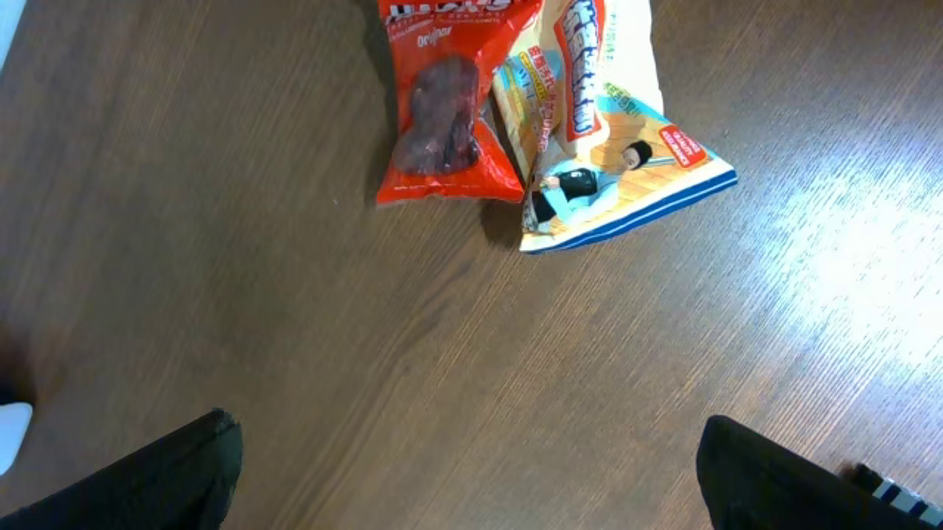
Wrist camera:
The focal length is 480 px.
Prompt: To get to the red snack bag at pixel (453, 37), what vertical direction in the photo does the packet at pixel (616, 170) need to move in?
Response: up

Prompt: Could you check if the red snack bag at pixel (453, 37) is to the left or right of the packet at pixel (616, 170) in this image?
Response: left

